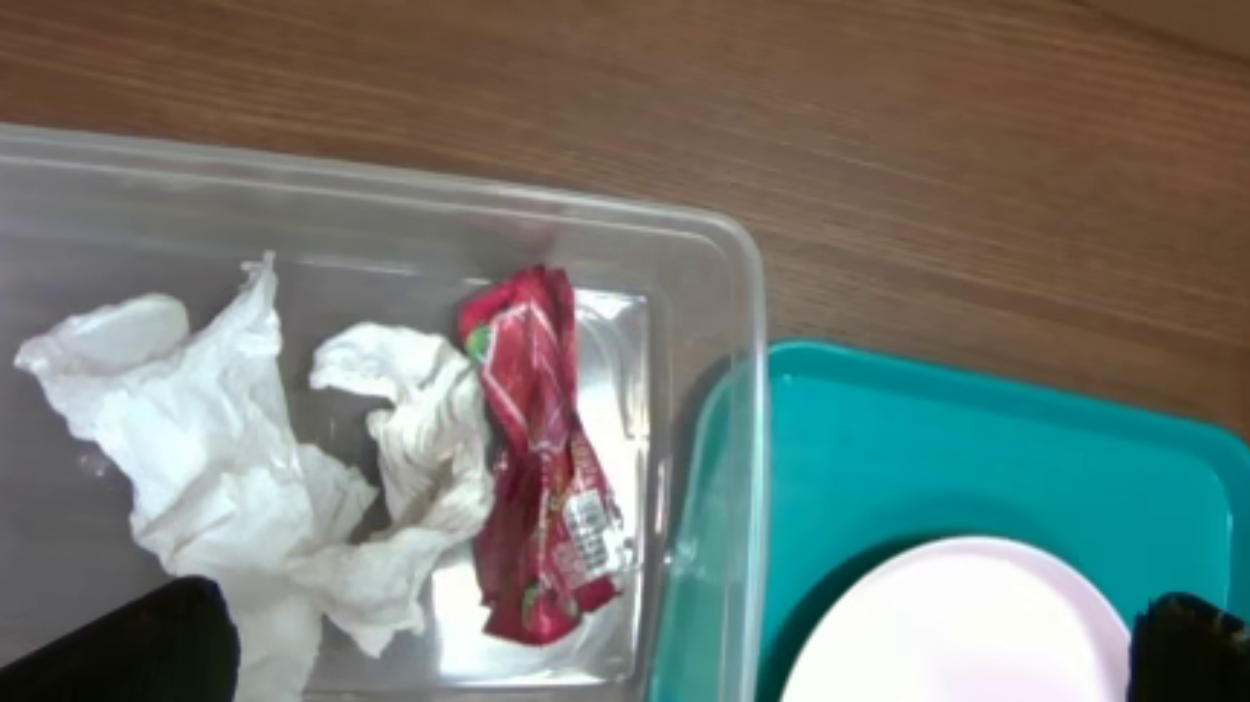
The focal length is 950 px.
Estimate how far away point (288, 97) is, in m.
0.384
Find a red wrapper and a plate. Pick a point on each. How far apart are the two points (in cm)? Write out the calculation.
Red wrapper: pixel (546, 552), depth ≈ 34.2 cm
Plate: pixel (958, 683), depth ≈ 41.6 cm
Gap across the image ≈ 18.8 cm
Depth gap = 41.6 - 34.2 = 7.4 cm
Total distance = √(gap across the image² + depth gap²) = √(18.8² + 7.4²) = 20.2 cm
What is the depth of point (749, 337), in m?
0.309
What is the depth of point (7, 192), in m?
0.307
